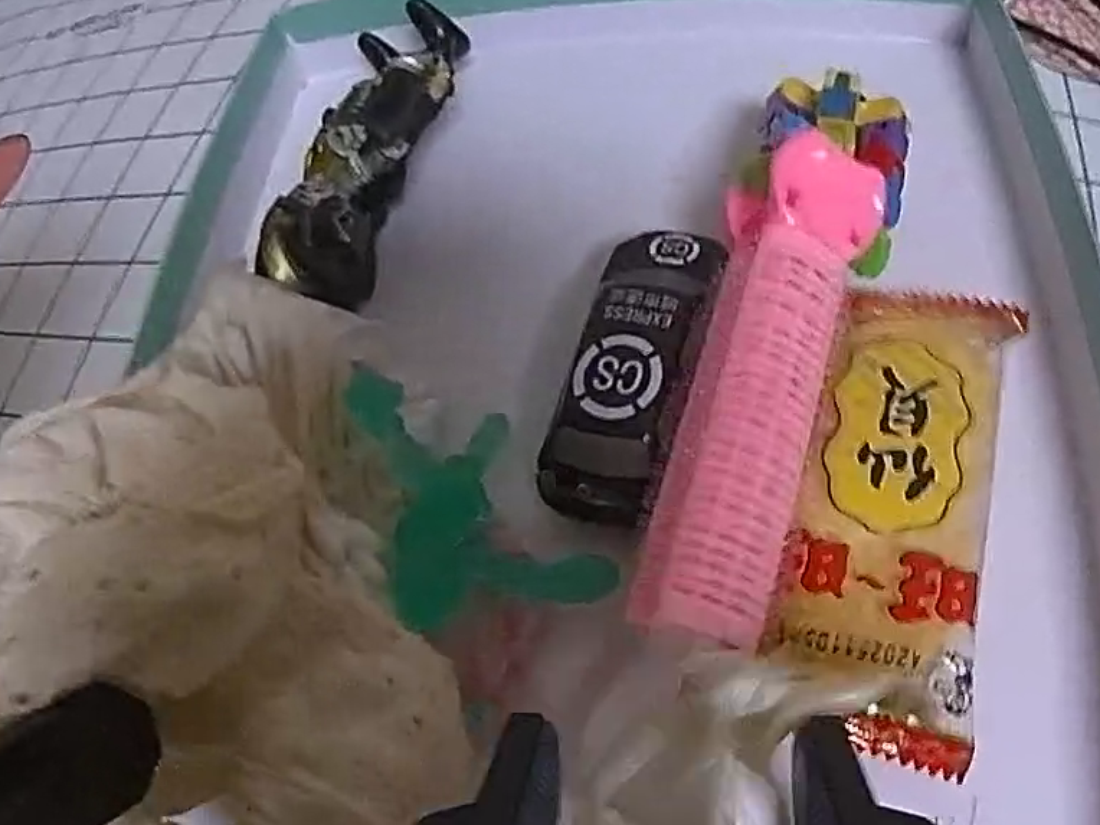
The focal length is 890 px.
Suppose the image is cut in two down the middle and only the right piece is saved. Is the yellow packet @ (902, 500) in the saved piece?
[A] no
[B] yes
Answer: B
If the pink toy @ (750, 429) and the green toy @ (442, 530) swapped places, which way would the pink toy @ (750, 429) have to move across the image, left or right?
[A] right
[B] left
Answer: B
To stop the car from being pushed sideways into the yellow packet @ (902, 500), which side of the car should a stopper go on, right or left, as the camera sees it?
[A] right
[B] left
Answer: A
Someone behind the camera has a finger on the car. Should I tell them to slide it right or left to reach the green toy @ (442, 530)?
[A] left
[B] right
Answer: A
